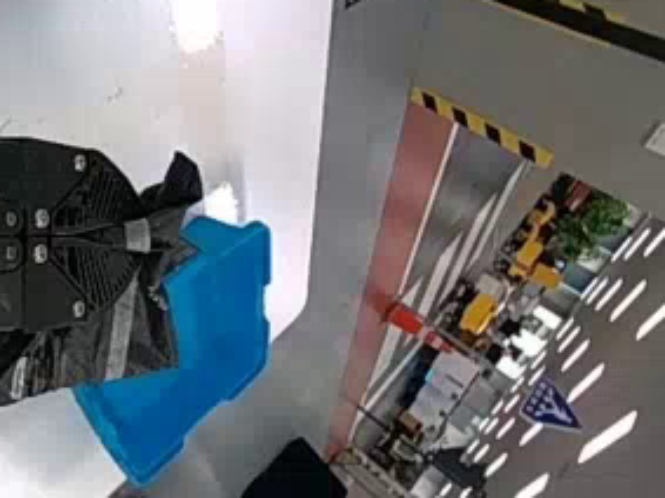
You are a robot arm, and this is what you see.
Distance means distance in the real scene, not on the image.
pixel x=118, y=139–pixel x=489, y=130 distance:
243 centimeters.
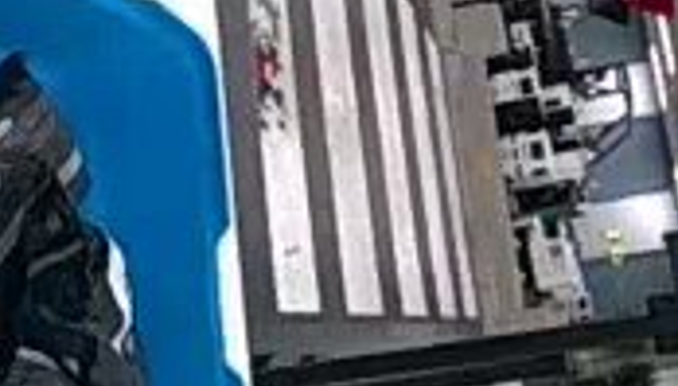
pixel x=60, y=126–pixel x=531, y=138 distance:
760 centimeters.
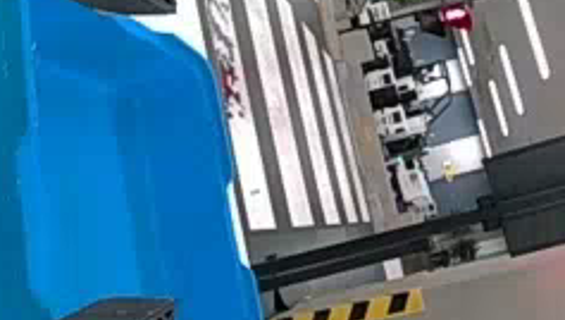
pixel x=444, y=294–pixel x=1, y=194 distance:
223 centimeters.
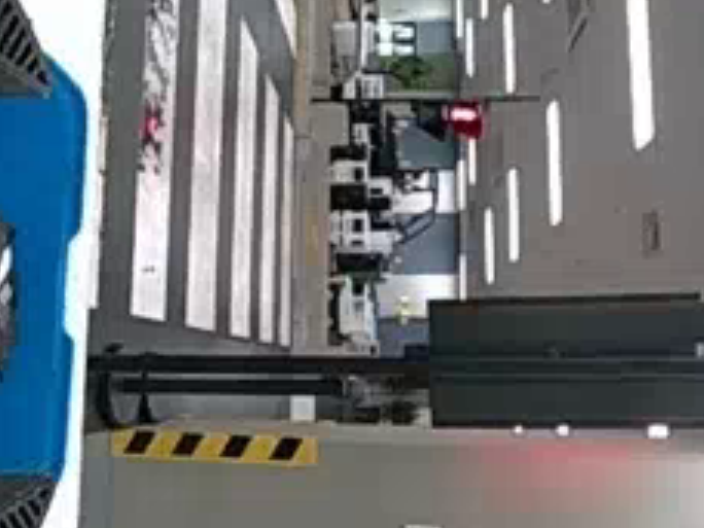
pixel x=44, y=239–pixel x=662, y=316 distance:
163 centimeters.
